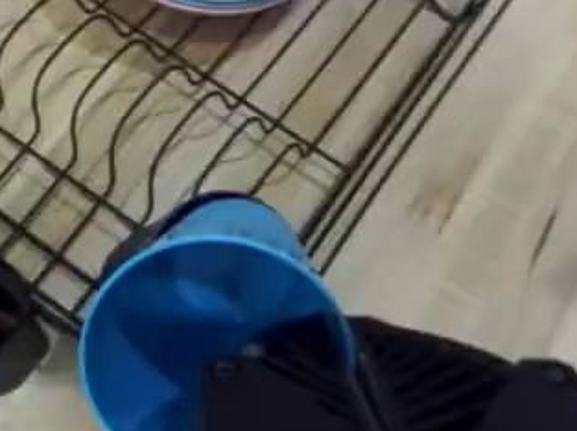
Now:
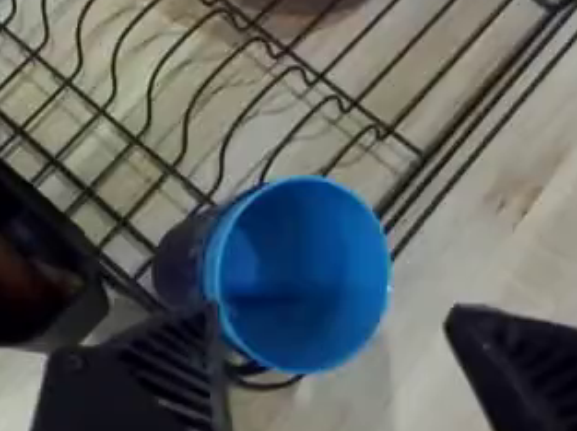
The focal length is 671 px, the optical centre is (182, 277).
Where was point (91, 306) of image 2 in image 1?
[27, 344]
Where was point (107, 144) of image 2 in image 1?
[35, 180]
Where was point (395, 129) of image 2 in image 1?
[317, 146]
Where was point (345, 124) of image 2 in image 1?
[269, 144]
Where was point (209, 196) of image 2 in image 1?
[141, 223]
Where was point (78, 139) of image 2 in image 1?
[5, 177]
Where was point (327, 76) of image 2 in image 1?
[247, 99]
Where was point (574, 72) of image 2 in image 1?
[480, 80]
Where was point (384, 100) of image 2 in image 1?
[304, 118]
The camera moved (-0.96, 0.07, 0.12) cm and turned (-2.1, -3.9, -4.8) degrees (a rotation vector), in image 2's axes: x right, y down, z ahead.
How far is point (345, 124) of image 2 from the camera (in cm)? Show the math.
In image 1: (269, 144)
Lens distortion: small
With the camera's turn undone = (269, 144) rotated by (2.1, 3.9, 4.8) degrees = (329, 126)
Disparity in x = 329 - 345 = -16 px
Pixels from centre = 329 - 182 = 147 px
Depth = (focal length × move right - pixels from centre × move ahead) / disparity = (671 × (-0.96) - 147 × 0.12) / (-16) = (-644.16 - 17.64) / (-16) = -661.8 / (-16) = 41.4 cm
